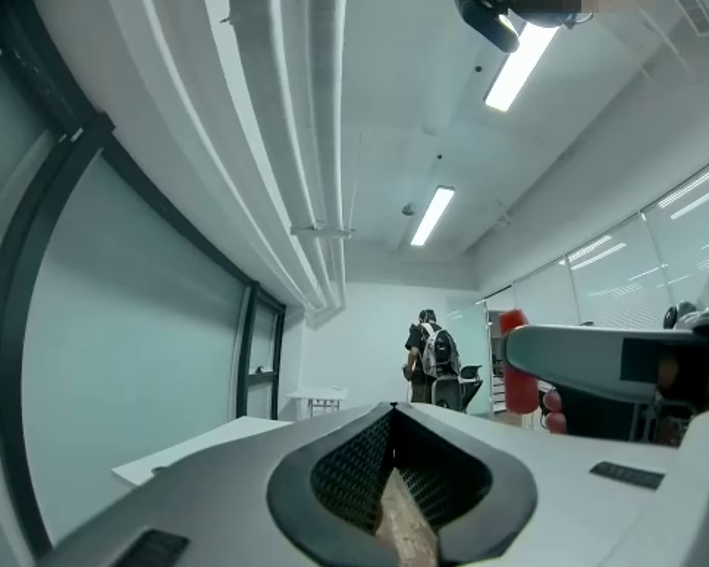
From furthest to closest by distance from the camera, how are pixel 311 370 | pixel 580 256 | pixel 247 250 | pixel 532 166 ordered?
1. pixel 311 370
2. pixel 532 166
3. pixel 580 256
4. pixel 247 250

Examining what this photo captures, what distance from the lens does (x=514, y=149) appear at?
194.0 cm

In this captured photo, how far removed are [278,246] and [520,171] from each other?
2977 millimetres

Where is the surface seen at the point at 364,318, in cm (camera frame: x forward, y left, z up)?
(389.1, -17.4, -61.0)

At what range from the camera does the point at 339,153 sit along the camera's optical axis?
956 mm

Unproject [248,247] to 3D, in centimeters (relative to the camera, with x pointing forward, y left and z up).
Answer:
(137.1, 67.0, 22.8)

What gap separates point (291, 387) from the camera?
259.0cm

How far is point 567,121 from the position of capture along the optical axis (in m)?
1.372

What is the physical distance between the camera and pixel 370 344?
3736 millimetres

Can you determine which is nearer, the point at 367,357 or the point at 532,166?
the point at 532,166

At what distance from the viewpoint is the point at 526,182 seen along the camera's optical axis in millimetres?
2361

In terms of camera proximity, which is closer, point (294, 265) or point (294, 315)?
point (294, 265)

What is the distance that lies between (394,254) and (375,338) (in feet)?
5.523

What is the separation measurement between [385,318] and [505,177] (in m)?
2.927

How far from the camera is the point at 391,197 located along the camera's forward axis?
3001 mm

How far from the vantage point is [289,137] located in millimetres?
855

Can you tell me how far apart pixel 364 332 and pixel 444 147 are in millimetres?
3022

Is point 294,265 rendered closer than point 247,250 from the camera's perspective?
No

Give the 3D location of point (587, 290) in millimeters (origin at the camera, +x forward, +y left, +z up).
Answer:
(1710, -2647, -42)

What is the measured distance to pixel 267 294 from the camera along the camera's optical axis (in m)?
2.326

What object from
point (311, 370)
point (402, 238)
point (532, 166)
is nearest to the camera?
point (532, 166)

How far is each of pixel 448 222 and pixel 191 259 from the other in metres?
3.521

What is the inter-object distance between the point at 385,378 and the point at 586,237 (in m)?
3.582
